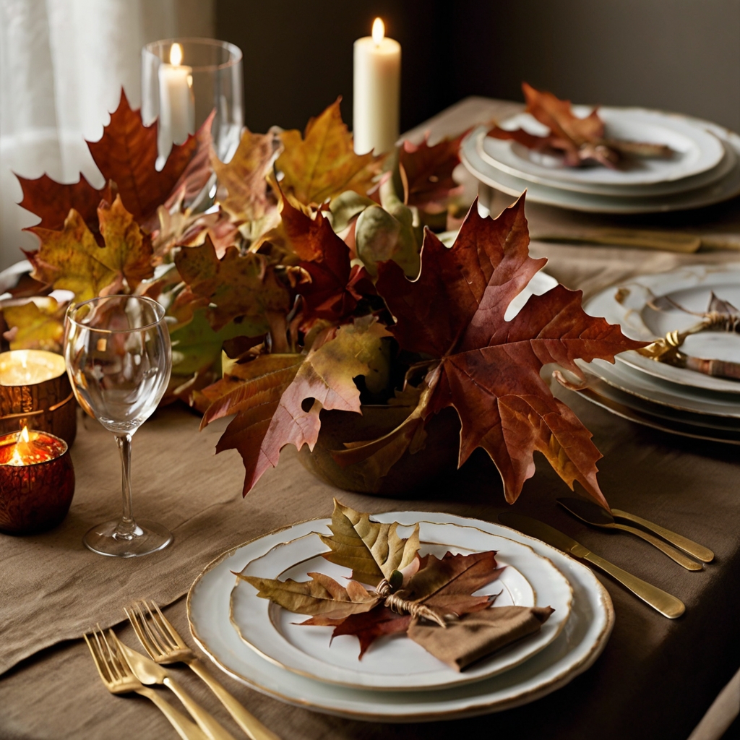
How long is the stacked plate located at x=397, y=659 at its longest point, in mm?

268mm.

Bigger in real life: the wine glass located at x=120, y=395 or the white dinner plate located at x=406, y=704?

my pick is the white dinner plate

